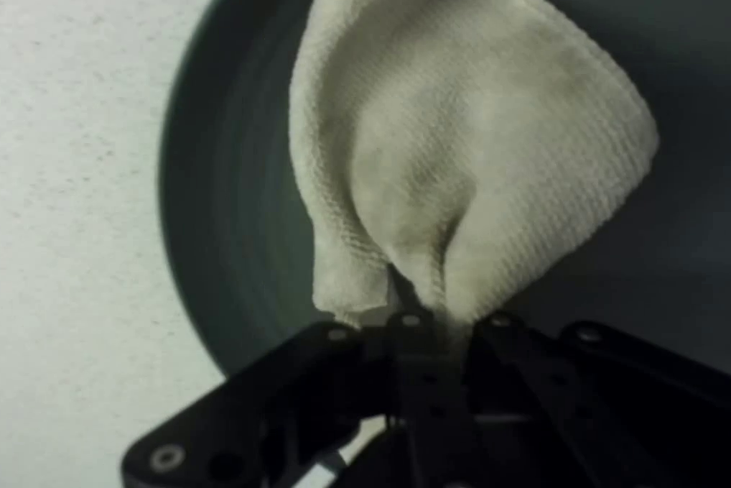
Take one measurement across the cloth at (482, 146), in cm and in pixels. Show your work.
Actual span ≈ 9.8 cm
Edges: (290, 146), (656, 146)
Span in pixels = 656 − 290 = 366 px
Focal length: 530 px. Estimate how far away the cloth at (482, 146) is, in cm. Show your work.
Depth = focal length × actual span ÷ span in pixels = 530 × 9.8 ÷ 366 = 14.2 cm
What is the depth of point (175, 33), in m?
0.195
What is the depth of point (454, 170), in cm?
15.2
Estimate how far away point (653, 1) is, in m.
0.146
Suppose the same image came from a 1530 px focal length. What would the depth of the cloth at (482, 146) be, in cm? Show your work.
Depth = focal length × actual span ÷ span in pixels = 1530 × 9.8 ÷ 366 = 41.0 cm
